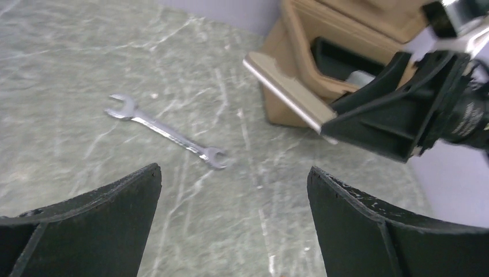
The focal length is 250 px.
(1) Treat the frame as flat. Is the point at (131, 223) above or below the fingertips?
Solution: Below.
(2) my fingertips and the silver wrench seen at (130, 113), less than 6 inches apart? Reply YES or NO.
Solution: NO.
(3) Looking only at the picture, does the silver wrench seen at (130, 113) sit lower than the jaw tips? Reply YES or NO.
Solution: NO.
